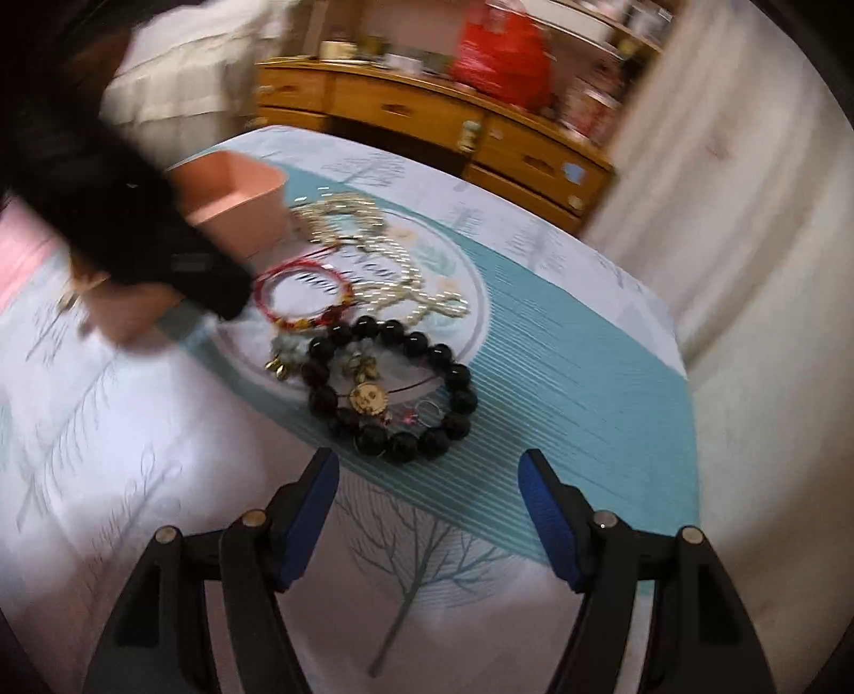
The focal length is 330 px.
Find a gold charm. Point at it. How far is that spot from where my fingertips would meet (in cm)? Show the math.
Where the fingertips would meet: at (431, 456), depth ~ 12.9 cm
Gold charm: at (369, 399), depth ~ 16.3 cm
Ahead = object depth - fingertip depth = 16.3 - 12.9 = 3.4 cm
Right of the fingertips ~ -3.2 cm
Down from the fingertips ~ -2.0 cm
Distance = sqrt(ahead**2 + right**2 + down**2) = sqrt(3.4**2 + (-3.2)**2 + (-2.0)**2) = 5.1 cm
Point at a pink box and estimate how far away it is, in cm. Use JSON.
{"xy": [229, 194], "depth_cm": 23.8}
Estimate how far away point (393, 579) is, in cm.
12.1
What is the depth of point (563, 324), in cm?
25.2
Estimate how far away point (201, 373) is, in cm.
14.7
